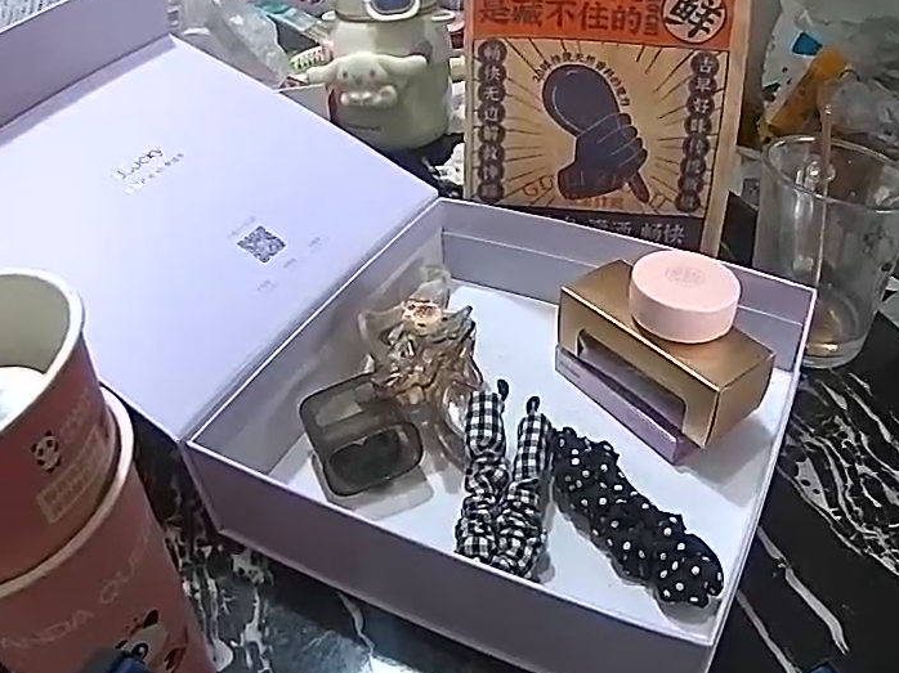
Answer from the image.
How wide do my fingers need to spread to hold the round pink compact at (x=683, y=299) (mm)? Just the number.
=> 49
